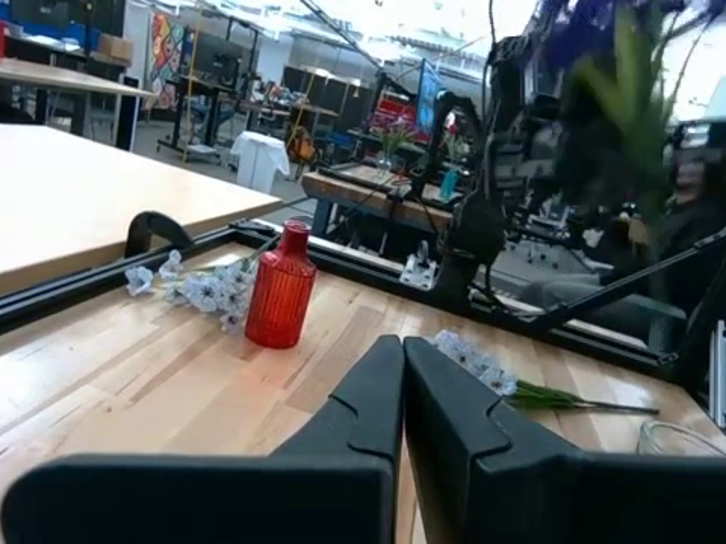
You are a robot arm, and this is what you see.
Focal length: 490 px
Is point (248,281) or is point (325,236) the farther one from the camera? That would be point (325,236).
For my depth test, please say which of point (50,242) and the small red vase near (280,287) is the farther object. It would be point (50,242).
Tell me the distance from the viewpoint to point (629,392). Approximately 0.647m.
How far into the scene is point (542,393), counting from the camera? Close to 0.557m.
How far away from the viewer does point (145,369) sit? Around 0.415m.
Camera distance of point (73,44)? 3.934m, roughly.
